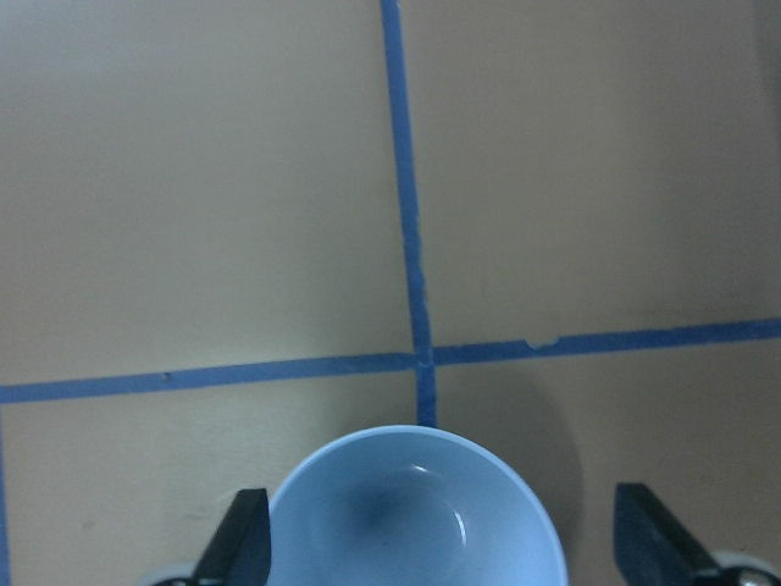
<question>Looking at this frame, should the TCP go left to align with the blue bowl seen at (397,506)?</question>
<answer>yes</answer>
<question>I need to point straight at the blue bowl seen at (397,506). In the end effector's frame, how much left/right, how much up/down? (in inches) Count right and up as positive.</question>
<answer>[-0.5, -2.7]</answer>
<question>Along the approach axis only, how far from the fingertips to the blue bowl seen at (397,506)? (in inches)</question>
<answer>5.1</answer>
